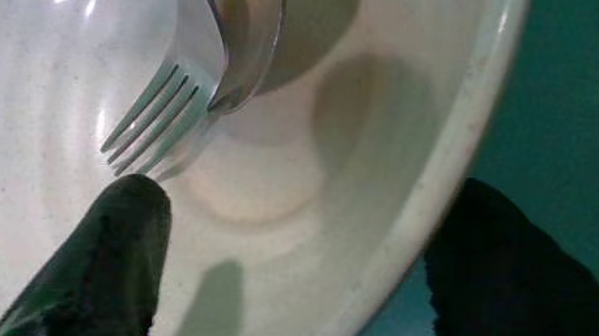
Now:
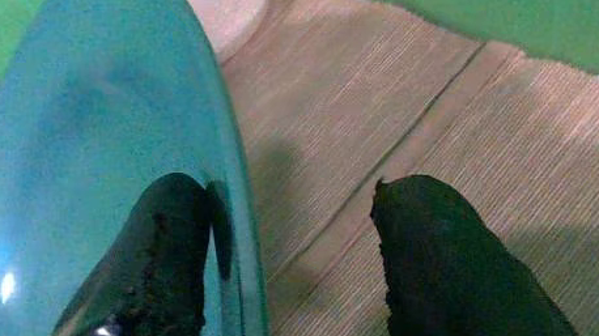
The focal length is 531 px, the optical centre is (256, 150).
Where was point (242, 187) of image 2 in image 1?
moved
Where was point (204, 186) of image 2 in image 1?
on the gripper
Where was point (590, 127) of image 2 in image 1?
out of view
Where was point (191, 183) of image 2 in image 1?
on the gripper
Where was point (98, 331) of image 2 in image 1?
moved
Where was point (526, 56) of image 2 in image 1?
out of view
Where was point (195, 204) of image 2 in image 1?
on the gripper
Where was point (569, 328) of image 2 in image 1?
on the gripper
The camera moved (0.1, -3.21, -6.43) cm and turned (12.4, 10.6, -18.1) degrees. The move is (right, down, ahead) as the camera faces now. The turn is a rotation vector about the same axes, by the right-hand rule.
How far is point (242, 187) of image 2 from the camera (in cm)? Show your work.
Same point in image 1: it moved, so can't triangulate
Estimated depth ≈ 8.7 cm
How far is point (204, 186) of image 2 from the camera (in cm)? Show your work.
Same point in image 1: it moves with the camera, so can't triangulate
Estimated depth ≈ 10.1 cm
